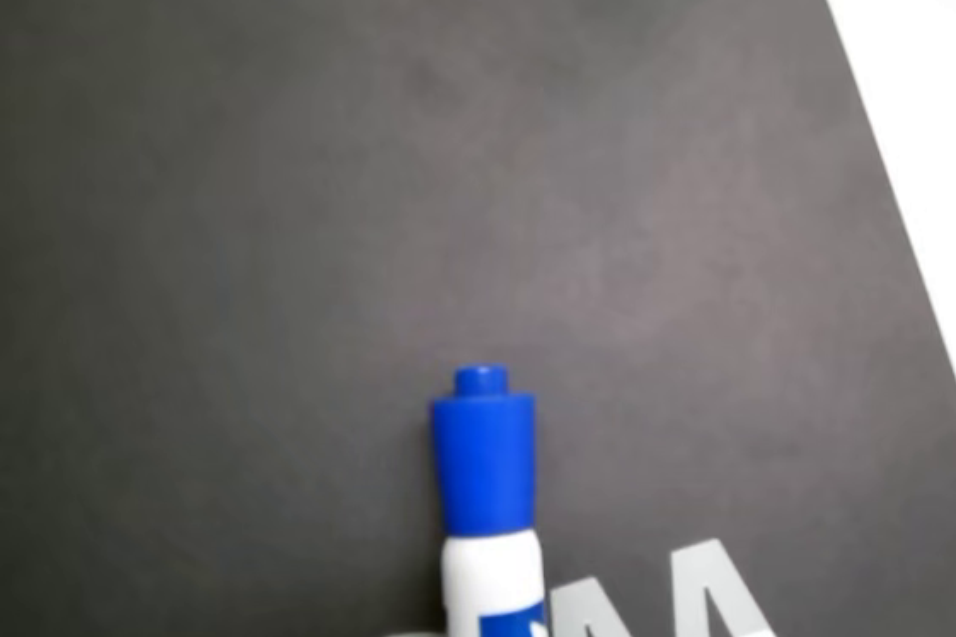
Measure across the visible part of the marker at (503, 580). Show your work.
Actual span ≈ 1.6 cm
Opposite edges: (443, 584), (543, 578)
Apparent span = sqrt((543 - 443)^2 + (584 - 578)^2) = 100 px
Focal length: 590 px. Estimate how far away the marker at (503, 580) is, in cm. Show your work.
Distance = focal length * actual span / apparent span = 590 * 1.6 / 100 = 9.4 cm
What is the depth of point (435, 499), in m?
0.11
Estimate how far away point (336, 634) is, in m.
0.11
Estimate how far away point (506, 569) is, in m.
0.09
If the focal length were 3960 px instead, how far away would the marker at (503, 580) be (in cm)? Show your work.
Distance = focal length * actual span / apparent span = 3960 * 1.6 / 100 = 63.4 cm
